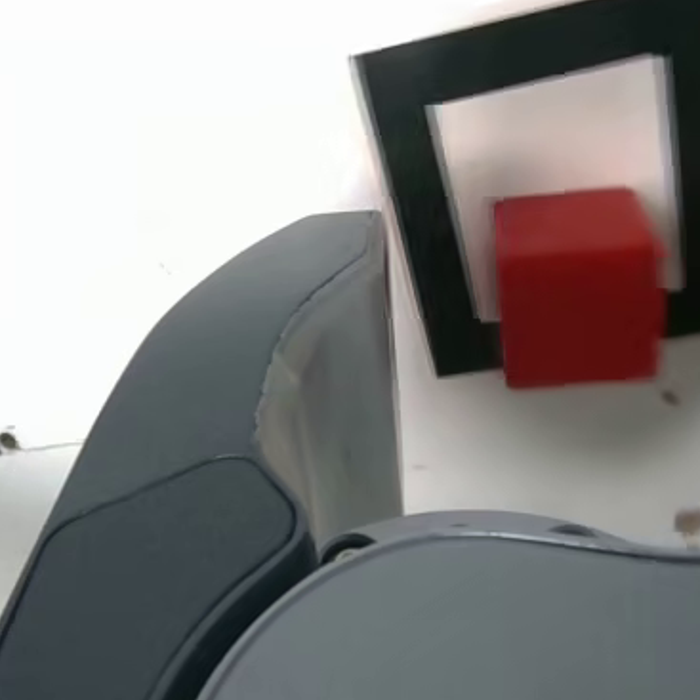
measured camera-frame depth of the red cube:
183 mm
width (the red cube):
40 mm
